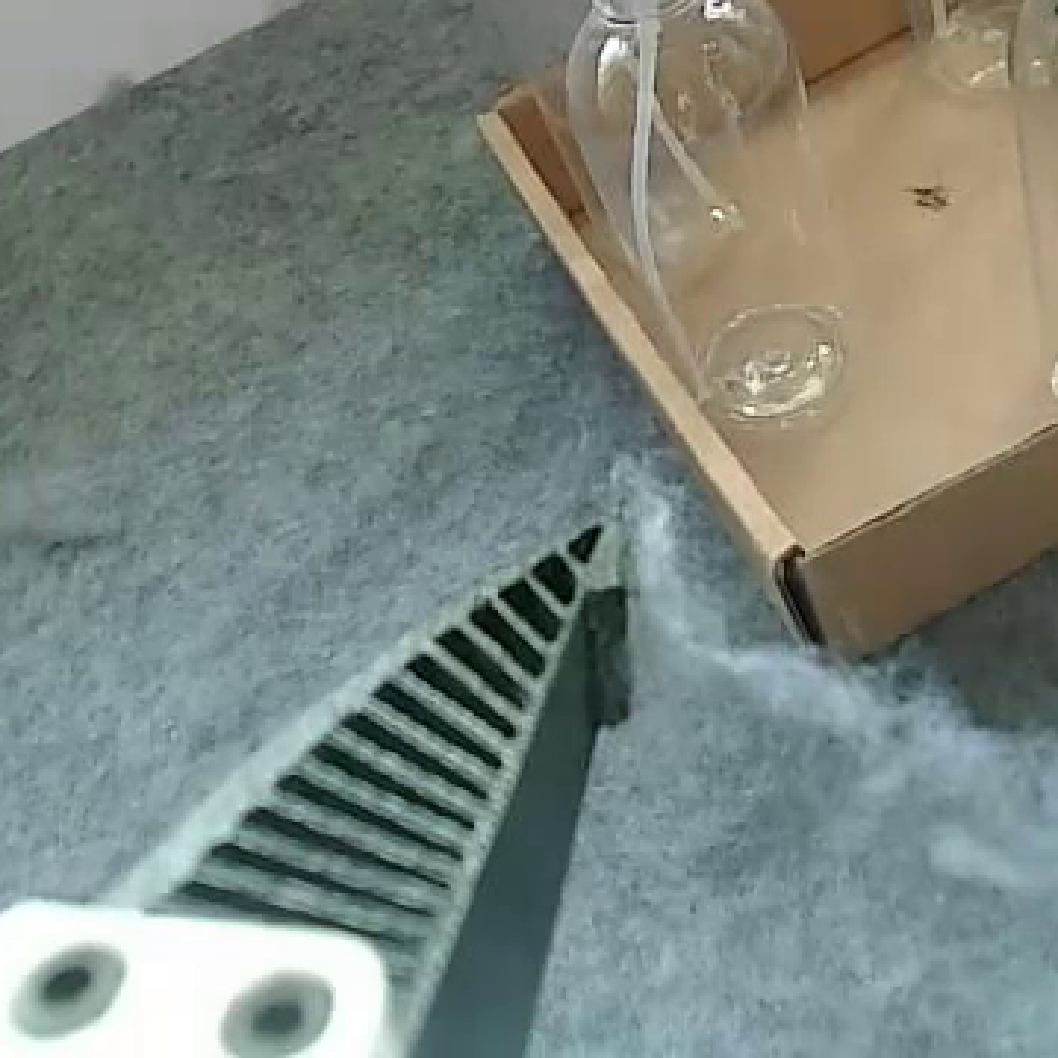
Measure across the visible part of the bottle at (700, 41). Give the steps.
Physical size ~ 3.7 cm
Edges: (571, 78), (778, 20)
Size in pixels = sqrt((778 - 571)**2 + (78 - 20)**2) = 215 px
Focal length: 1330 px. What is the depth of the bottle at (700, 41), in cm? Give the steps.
Depth = focal length * physical size / size in pixels = 1330 * 3.7 / 215 = 22.9 cm
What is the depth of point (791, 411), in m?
0.279
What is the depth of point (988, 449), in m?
0.260
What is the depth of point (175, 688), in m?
0.281
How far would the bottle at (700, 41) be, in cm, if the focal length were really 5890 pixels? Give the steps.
Depth = focal length * physical size / size in pixels = 5890 * 3.7 / 215 = 101.4 cm
